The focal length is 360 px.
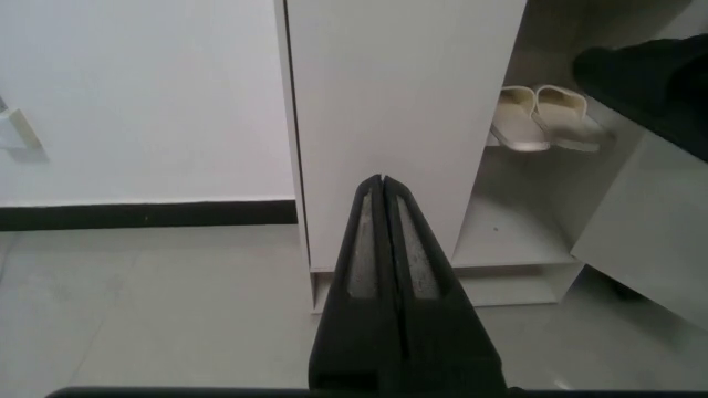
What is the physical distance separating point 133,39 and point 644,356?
47.49 inches

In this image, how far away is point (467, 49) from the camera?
1.419 feet

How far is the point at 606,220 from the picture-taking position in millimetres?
638

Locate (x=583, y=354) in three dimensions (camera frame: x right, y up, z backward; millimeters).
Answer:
(483, -316, -746)

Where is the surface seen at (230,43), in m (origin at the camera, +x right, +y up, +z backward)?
(-0.235, 0.308, -0.696)

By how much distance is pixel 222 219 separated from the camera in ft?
3.146

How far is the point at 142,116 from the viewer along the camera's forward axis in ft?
2.565

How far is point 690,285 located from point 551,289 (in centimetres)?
26.6

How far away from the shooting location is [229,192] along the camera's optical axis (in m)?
0.921

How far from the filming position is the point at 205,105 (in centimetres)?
77.2

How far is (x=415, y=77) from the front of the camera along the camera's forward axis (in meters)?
0.450

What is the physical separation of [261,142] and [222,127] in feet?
0.292

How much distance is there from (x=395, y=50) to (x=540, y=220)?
57.0 cm

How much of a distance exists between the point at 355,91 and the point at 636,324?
827 mm

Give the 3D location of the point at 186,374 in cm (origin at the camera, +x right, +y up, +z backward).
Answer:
(-32.4, -33.6, -70.3)

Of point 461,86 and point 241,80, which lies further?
point 241,80

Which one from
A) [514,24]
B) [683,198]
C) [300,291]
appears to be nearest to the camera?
[514,24]

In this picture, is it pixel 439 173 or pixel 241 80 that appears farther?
pixel 241 80

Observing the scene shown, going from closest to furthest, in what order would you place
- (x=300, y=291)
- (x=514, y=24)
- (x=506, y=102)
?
(x=514, y=24) < (x=506, y=102) < (x=300, y=291)

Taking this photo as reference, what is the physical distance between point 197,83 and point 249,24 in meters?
0.167

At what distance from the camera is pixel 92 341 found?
746 mm

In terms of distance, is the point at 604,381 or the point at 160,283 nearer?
the point at 604,381

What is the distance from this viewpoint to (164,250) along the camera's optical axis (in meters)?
0.915
